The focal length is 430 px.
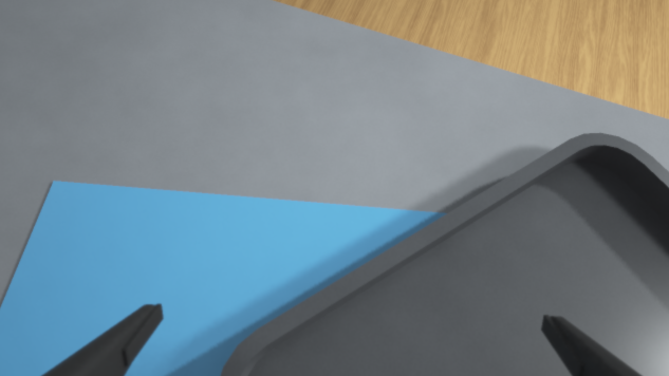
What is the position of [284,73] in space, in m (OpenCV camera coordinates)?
(-0.026, -0.060, 0.221)

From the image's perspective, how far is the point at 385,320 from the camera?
0.164 m

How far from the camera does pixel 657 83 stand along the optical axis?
140.8 centimetres

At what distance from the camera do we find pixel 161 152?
0.646ft

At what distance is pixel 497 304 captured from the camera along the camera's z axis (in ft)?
0.552

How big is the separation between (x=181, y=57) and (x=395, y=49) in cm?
11.4

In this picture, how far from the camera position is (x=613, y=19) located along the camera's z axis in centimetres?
153.9

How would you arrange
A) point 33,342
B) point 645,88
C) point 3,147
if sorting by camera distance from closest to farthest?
point 33,342, point 3,147, point 645,88

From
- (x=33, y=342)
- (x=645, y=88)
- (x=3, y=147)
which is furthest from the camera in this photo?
(x=645, y=88)

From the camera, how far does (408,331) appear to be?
0.162 meters

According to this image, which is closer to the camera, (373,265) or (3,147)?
(373,265)

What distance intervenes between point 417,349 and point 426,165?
83 mm

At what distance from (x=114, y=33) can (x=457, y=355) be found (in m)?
0.230

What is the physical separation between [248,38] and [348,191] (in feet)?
0.347

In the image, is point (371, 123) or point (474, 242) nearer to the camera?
point (474, 242)

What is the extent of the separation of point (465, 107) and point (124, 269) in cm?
17.4

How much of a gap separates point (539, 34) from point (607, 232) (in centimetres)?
153.9

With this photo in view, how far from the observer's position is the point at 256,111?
210 mm

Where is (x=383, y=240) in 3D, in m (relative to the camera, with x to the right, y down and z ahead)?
(0.021, 0.022, 0.181)

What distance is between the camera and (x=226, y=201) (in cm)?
18.6

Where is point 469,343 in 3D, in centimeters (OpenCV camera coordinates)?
(5.1, 5.9, 16.1)

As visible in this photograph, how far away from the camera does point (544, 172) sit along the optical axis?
7.16 inches
